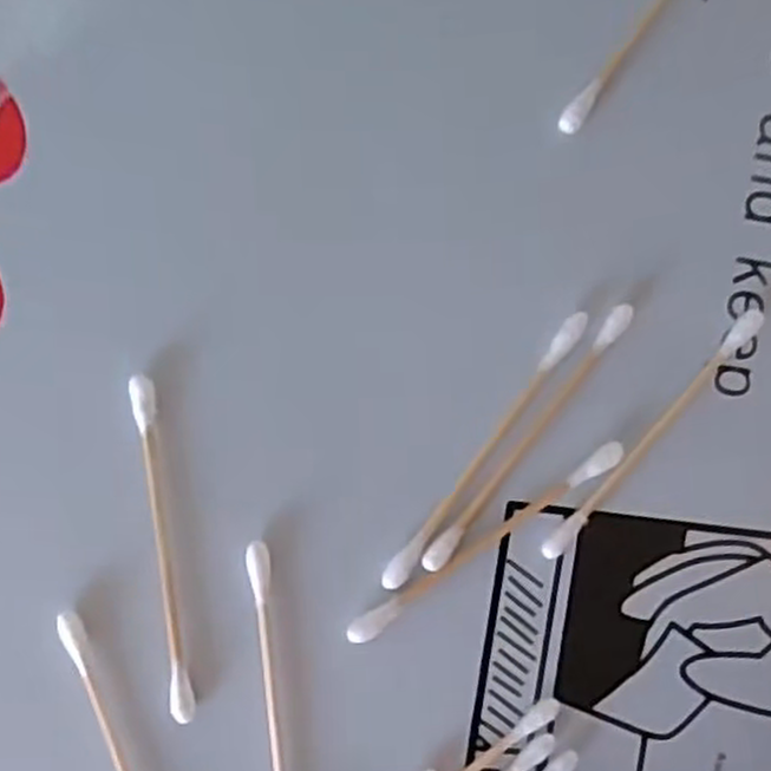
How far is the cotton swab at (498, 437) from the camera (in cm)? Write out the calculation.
Edges: (586, 312), (385, 590)
Actual span ≈ 7.4 cm
Span in the image = √((586 - 385)² + (590 - 312)²) = 343 px
Focal length ≈ 920 px
Depth = focal length × actual span / span in the image = 920 × 7.4 / 343 = 19.8 cm
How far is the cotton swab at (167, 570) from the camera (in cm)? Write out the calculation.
Edges: (141, 374), (185, 725)
Actual span ≈ 7.3 cm
Span in the image = √((185 - 141)² + (725 - 374)²) = 354 px
Depth = focal length × actual span / span in the image = 920 × 7.3 / 354 = 19.0 cm
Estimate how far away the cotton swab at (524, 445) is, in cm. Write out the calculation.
Edges: (631, 302), (426, 569)
Actual span ≈ 7.3 cm
Span in the image = √((631 - 426)² + (569 - 302)²) = 337 px
Depth = focal length × actual span / span in the image = 920 × 7.3 / 337 = 19.9 cm
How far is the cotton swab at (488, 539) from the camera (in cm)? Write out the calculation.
Edges: (348, 640), (622, 446)
Actual span ≈ 7.3 cm
Span in the image = √((622 - 348)² + (640 - 446)²) = 336 px
Depth = focal length × actual span / span in the image = 920 × 7.3 / 336 = 20.0 cm
